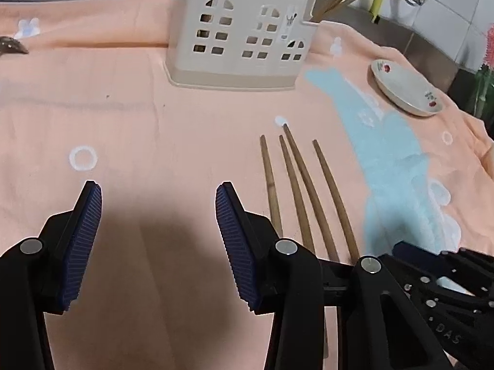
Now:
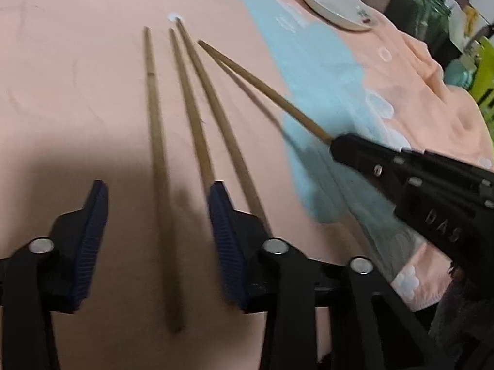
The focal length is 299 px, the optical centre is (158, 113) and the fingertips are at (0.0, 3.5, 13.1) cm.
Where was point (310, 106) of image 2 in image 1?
[384, 204]
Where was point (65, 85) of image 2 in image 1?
[205, 193]
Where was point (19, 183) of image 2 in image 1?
[172, 275]
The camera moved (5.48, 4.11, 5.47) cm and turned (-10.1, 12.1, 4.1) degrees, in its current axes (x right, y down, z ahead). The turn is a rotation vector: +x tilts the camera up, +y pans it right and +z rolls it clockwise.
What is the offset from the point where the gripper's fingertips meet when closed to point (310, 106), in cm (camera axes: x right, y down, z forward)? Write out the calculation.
Match in image 1: (384, 204)
Lens distortion: too large to triangulate
Estimated depth ~ 25.3 cm
Right of the camera ~ 14.1 cm
Down from the camera ~ -0.7 cm
From the fingertips = (right, down, depth) - fingertips = (14.1, -0.7, 25.3) - (0.0, 3.5, 13.1) = (14.1, -4.2, 12.2) cm
Between the fingers? no
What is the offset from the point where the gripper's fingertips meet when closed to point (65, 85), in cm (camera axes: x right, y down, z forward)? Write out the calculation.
Match in image 1: (205, 193)
Lens distortion: too large to triangulate
Estimated depth ~ 20.1 cm
Right of the camera ~ -6.5 cm
Down from the camera ~ -2.0 cm
From the fingertips = (right, down, depth) - fingertips = (-6.5, -2.0, 20.1) - (0.0, 3.5, 13.1) = (-6.5, -5.5, 7.0) cm
Between the fingers? no
